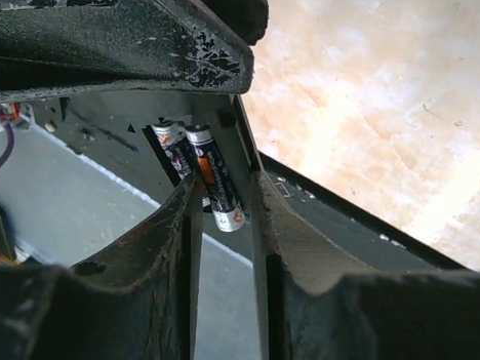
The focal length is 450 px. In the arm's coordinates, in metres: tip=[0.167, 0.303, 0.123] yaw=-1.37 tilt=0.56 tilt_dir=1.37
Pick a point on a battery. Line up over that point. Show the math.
Battery: pixel (228, 213)
Spot straight below the gripper: (227, 178)
Offset right in the image ≈ 0.003 m
Offset up in the image ≈ -0.012 m
Image right, in the arm's axes = (cos(yaw), sin(yaw)) = (cos(-1.37), sin(-1.37)) = (0.199, -0.980)
Image up, in the arm's axes = (-sin(yaw), cos(yaw)) = (0.980, 0.199)
Move = offset right · image right + offset up · image up = 0.003 · (0.199, -0.980) + (-0.012) · (0.980, 0.199) = (-0.011, -0.005) m
New position = tip + move = (0.167, 0.303) + (-0.011, -0.005) = (0.156, 0.298) m
Distance to move = √((-0.011)² + (-0.005)²) = 0.012 m
Lined up already (within 0.02 m)? 0.012 < 0.02, so yes
